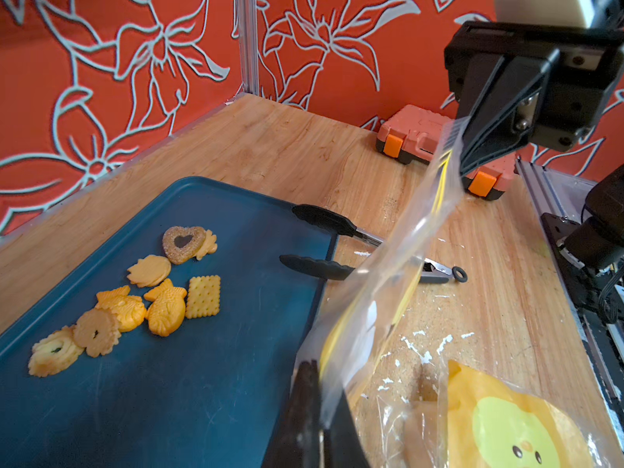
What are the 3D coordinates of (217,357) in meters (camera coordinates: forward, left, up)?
(0.265, 0.092, -0.113)

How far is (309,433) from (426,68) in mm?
725

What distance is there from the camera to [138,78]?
0.462 m

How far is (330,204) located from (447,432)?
0.315 meters

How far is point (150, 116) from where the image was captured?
508 millimetres

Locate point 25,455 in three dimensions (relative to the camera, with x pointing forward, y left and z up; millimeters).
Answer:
(210, 213, -154)

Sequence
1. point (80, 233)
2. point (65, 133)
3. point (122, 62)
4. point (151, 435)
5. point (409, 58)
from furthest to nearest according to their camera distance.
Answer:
point (409, 58) > point (122, 62) > point (65, 133) > point (80, 233) > point (151, 435)

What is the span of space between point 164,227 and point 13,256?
0.518 ft

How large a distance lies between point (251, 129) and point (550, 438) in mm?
622

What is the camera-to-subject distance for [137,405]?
23.5cm

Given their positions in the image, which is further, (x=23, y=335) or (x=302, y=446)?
(x=23, y=335)

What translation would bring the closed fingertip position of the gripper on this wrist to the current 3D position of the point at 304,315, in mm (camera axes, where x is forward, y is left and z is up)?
(207, 11, -39)

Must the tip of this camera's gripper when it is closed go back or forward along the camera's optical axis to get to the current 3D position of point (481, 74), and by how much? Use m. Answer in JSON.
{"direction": "forward", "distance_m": 0.071}

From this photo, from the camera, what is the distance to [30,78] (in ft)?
1.097

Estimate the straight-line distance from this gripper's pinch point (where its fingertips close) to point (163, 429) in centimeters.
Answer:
20.8

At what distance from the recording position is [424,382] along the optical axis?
0.275 meters

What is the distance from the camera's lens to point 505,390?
242 mm

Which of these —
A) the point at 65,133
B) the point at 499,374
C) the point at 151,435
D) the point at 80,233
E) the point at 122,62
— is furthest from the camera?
the point at 122,62

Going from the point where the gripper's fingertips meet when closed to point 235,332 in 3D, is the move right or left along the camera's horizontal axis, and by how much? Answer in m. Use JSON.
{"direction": "left", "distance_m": 0.084}

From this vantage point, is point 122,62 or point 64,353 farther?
point 122,62

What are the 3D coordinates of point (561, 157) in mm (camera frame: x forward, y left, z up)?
(602, -600, 172)

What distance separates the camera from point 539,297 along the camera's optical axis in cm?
36.0

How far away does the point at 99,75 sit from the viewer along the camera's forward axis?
1.329 ft

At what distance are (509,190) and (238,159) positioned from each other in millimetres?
556

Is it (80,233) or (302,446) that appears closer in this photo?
(302,446)

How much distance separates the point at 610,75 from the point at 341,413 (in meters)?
0.228

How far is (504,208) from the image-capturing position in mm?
490
